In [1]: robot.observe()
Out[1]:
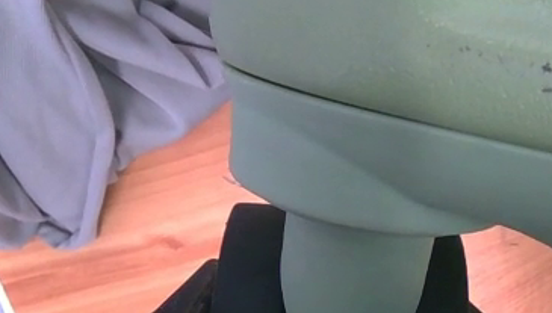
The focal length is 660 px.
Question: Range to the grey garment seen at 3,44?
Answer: 29.2cm

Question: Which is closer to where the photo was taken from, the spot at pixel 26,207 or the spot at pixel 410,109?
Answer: the spot at pixel 410,109

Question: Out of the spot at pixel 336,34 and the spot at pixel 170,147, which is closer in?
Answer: the spot at pixel 336,34

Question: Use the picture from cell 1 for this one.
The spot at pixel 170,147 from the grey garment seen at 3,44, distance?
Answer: 9.2cm

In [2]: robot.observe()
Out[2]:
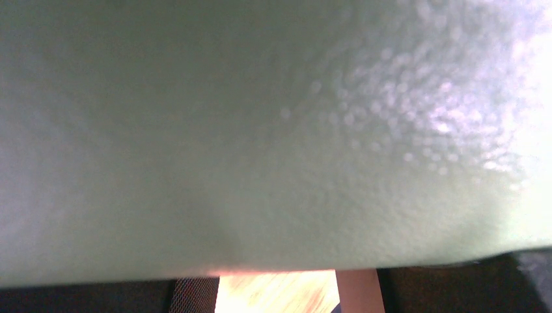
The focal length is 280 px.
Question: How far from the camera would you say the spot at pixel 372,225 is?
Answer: 3.5cm

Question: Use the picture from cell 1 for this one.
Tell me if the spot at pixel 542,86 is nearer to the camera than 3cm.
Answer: no

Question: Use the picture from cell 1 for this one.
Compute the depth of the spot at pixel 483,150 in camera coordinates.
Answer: 7.3cm

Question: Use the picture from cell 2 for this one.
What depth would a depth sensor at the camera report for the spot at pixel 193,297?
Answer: 8.4cm

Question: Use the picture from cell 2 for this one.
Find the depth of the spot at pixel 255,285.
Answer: 28.1cm

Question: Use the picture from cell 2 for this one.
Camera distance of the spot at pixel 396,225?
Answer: 3.6cm

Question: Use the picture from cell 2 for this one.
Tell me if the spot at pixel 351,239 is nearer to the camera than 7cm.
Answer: yes

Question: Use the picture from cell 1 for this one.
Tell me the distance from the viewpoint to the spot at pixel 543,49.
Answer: 6.7cm

